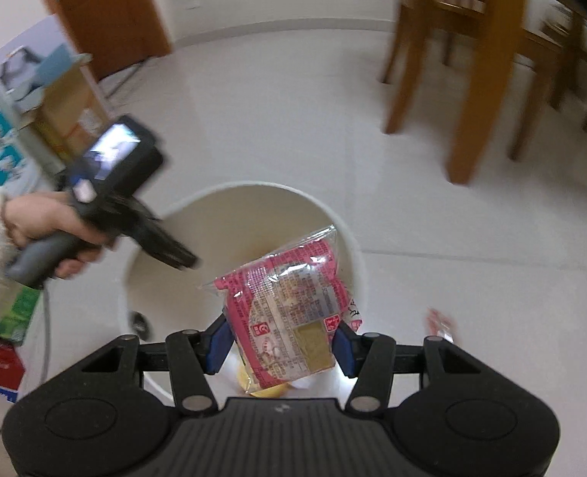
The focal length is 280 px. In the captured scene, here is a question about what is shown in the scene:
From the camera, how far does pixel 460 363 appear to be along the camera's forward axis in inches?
2.81

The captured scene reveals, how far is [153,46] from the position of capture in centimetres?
148.2

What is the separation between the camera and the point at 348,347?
10.1 cm

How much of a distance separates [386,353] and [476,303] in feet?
1.706

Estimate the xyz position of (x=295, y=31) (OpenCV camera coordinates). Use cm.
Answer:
(1.9, -126.6, 140.8)

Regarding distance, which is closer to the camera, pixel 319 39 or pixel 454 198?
pixel 454 198

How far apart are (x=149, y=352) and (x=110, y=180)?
0.557 ft

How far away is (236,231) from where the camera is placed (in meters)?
0.364

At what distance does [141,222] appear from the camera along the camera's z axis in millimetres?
230

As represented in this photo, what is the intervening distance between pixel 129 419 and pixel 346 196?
2.094 feet

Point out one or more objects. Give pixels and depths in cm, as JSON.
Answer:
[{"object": "pink plastic snack packet", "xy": [288, 310], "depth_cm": 11.7}, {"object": "round cream plastic bin", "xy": [203, 231], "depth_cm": 34.2}]

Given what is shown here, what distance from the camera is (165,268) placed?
33.5cm

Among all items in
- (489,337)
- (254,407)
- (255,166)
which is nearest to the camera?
(254,407)

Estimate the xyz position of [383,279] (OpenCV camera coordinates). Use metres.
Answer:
(0.174, 0.077, 0.526)

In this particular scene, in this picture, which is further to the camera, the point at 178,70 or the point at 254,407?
the point at 178,70

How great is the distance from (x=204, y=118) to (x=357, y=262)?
873 mm

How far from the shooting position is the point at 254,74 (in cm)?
107.6

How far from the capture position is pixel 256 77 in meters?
1.055
